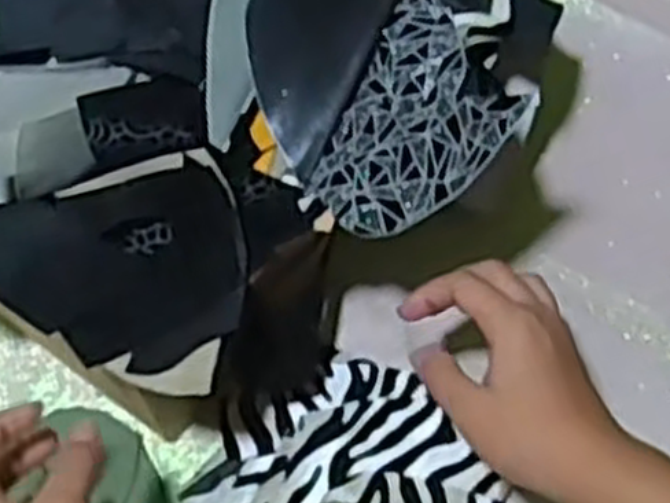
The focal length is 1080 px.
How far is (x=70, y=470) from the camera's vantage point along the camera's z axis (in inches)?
17.91

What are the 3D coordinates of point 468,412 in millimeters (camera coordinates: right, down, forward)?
(61, 73, 499)

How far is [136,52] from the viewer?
53.3cm

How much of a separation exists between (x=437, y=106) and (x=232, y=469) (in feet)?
0.749

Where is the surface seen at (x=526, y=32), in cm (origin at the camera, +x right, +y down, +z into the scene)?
(11.1, -12.6, 61.2)

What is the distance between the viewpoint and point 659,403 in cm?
60.9

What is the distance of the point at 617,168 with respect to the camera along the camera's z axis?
26.22 inches

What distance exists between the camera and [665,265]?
2.106 feet

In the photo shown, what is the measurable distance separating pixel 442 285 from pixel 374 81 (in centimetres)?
11.2

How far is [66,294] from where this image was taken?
52.6 centimetres

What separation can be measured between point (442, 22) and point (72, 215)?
206mm

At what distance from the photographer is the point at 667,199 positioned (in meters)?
0.656

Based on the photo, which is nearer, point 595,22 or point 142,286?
point 142,286

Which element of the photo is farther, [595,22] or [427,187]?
[595,22]

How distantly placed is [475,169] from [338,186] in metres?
0.074

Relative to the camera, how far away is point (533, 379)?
0.486 m

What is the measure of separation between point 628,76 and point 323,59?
0.768 feet

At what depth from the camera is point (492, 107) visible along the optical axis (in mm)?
504

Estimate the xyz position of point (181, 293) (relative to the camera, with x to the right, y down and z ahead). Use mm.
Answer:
(-73, 19, 530)

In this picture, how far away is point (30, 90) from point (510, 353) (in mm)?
251
